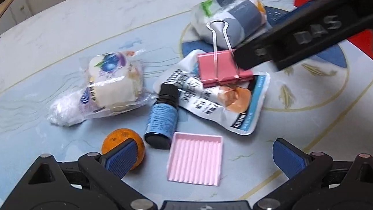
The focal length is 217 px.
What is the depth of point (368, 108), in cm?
20.7
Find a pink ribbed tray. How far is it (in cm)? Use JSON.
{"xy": [196, 159], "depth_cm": 17.2}
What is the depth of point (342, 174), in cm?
7.9
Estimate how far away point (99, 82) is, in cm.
17.8
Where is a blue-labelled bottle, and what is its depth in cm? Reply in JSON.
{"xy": [162, 119], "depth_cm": 17.7}
